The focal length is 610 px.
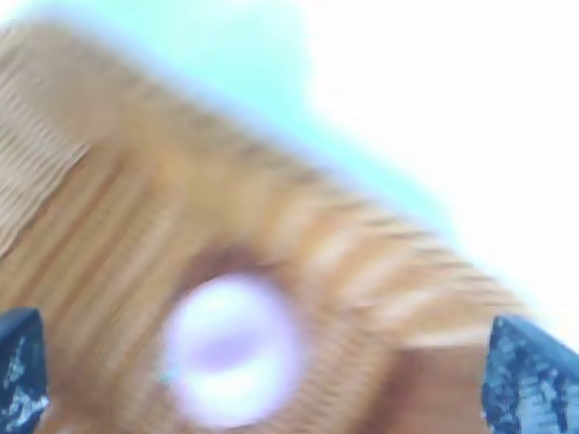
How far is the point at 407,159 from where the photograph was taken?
32.2 cm

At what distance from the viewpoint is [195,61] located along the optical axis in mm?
324

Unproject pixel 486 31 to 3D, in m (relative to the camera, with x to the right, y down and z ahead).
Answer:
(0.104, -0.098, 0.328)

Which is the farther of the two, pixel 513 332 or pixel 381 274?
pixel 381 274

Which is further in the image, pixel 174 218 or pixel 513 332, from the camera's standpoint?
pixel 174 218

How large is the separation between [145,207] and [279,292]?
78 mm

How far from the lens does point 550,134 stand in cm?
32.3

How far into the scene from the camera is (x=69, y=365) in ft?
0.97

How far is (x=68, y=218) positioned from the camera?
30.0 cm

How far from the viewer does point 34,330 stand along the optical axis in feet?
0.38

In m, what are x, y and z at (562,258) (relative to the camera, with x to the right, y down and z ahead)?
(0.137, 0.021, 0.316)

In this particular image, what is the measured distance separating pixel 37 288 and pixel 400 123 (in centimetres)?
20.1

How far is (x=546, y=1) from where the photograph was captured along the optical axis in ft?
1.08

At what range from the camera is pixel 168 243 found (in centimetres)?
30.1

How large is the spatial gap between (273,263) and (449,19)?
161mm

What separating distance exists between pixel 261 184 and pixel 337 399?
4.39 inches

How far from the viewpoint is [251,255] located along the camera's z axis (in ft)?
0.99

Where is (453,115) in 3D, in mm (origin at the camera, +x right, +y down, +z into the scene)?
(86, -53, 325)

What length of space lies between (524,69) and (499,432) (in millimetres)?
253

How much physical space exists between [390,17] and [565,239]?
14.6 centimetres

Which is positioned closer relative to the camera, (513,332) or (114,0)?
(513,332)
